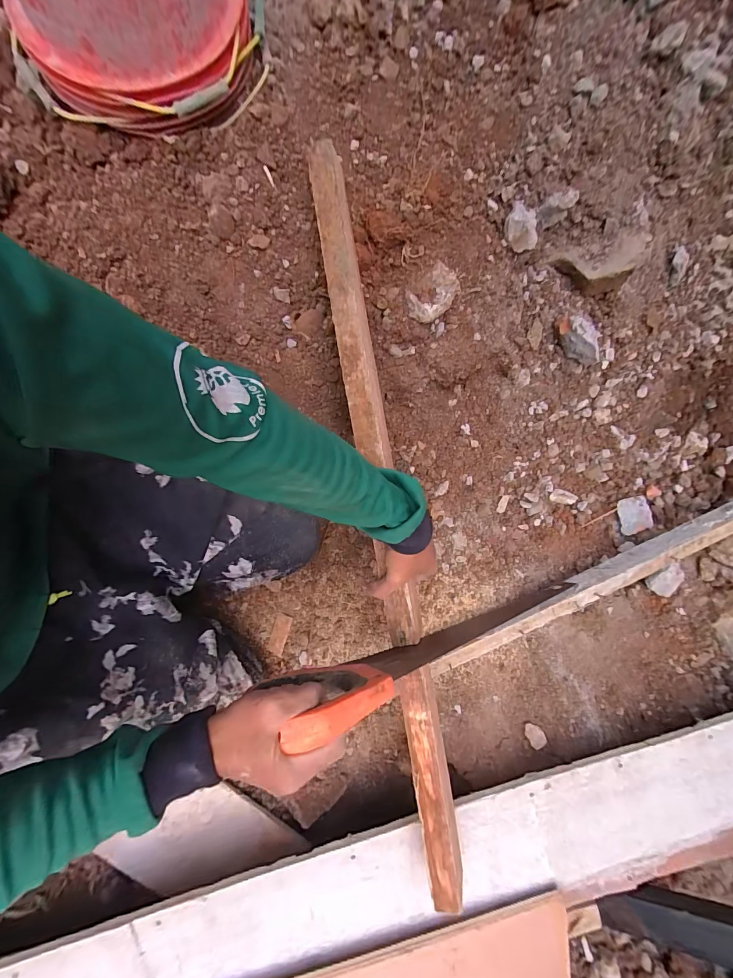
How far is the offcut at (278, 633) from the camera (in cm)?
62.8
